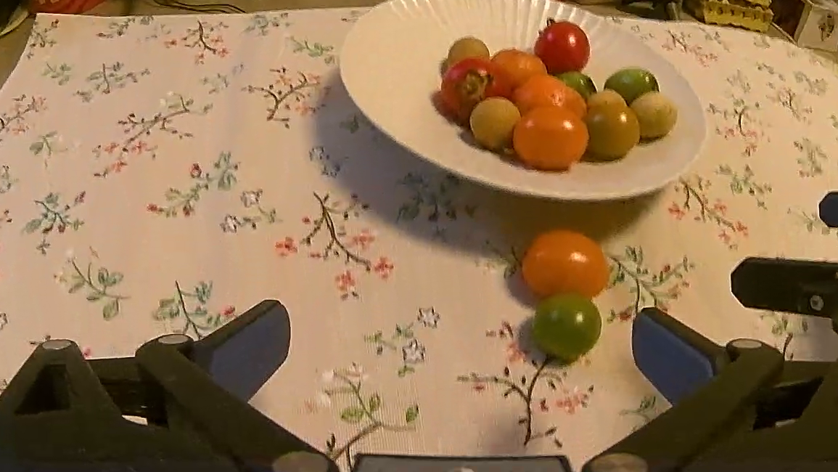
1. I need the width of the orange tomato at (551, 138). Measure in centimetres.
3.6 centimetres.
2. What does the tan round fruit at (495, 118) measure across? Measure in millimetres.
22 millimetres.
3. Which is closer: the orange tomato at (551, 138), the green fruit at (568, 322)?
The green fruit.
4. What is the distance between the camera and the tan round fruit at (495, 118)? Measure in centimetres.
26.5 centimetres.
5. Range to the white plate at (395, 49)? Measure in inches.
12.4 inches.
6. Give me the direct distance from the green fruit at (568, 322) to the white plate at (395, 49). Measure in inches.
7.6 inches.
